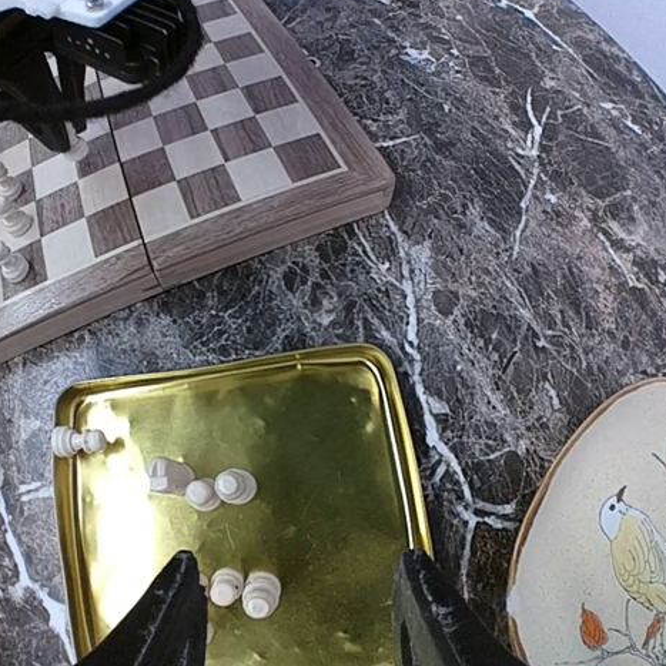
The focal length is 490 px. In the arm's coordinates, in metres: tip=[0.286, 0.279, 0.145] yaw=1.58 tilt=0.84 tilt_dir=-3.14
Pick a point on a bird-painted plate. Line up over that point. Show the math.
Bird-painted plate: pixel (639, 568)
Spot straight below the gripper: (298, 544)
Offset right in the picture ≈ 0.182 m
Offset up in the picture ≈ -0.033 m
Picture right, in the arm's axes = (cos(yaw), sin(yaw)) = (cos(1.58), sin(1.58)) = (-0.009, 1.000)
Picture up, in the arm's axes = (-sin(yaw), cos(yaw)) = (-1.000, -0.009)
Move = offset right · picture right + offset up · picture up = 0.182 · (-0.009, 1.000) + (-0.033) · (-1.000, -0.009) = (0.031, 0.182) m
Target = tip + move = (0.286, 0.279) + (0.031, 0.182) = (0.317, 0.461) m
Length of the move = √(0.031² + 0.182²) = 0.185 m
Already lined up (within 0.02 m)? 0.185 ≥ 0.02, so no
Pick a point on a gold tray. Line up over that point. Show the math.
Gold tray: pixel (313, 418)
Spot straight below the gripper: (298, 544)
Offset right in the picture ≈ 0.007 m
Offset up in the picture ≈ 0.062 m
Picture right, in the arm's axes = (cos(yaw), sin(yaw)) = (cos(1.58), sin(1.58)) = (-0.009, 1.000)
Picture up, in the arm's axes = (-sin(yaw), cos(yaw)) = (-1.000, -0.009)
Move = offset right · picture right + offset up · picture up = 0.007 · (-0.009, 1.000) + 0.062 · (-1.000, -0.009) = (-0.062, 0.006) m
Target = tip + move = (0.286, 0.279) + (-0.062, 0.006) = (0.224, 0.285) m
Length of the move = √((-0.062)² + 0.006²) = 0.062 m
Already lined up (within 0.02 m)? 0.062 ≥ 0.02, so no
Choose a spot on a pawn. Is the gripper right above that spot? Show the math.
Pawn: pixel (14, 267)
Spot straight below the gripper: (298, 544)
Offset right in the picture ≈ -0.156 m
Offset up in the picture ≈ 0.132 m
Picture right, in the arm's axes = (cos(yaw), sin(yaw)) = (cos(1.58), sin(1.58)) = (-0.009, 1.000)
Picture up, in the arm's axes = (-sin(yaw), cos(yaw)) = (-1.000, -0.009)
Move = offset right · picture right + offset up · picture up = -0.156 · (-0.009, 1.000) + 0.132 · (-1.000, -0.009) = (-0.131, -0.157) m
Target = tip + move = (0.286, 0.279) + (-0.131, -0.157) = (0.155, 0.122) m
Length of the move = √((-0.131)² + (-0.157)²) = 0.204 m
Lined up (within 0.02 m)? 0.204 ≥ 0.02, so no
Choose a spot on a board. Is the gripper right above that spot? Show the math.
Board: pixel (246, 160)
Spot straight below the gripper: (298, 544)
Offset right in the picture ≈ -0.030 m
Offset up in the picture ≈ 0.204 m
Picture right, in the arm's axes = (cos(yaw), sin(yaw)) = (cos(1.58), sin(1.58)) = (-0.009, 1.000)
Picture up, in the arm's axes = (-sin(yaw), cos(yaw)) = (-1.000, -0.009)
Move = offset right · picture right + offset up · picture up = -0.030 · (-0.009, 1.000) + 0.204 · (-1.000, -0.009) = (-0.204, -0.032) m
Target = tip + move = (0.286, 0.279) + (-0.204, -0.032) = (0.082, 0.247) m
Length of the move = √((-0.204)² + (-0.032)²) = 0.206 m
Lined up (within 0.02 m)? 0.206 ≥ 0.02, so no
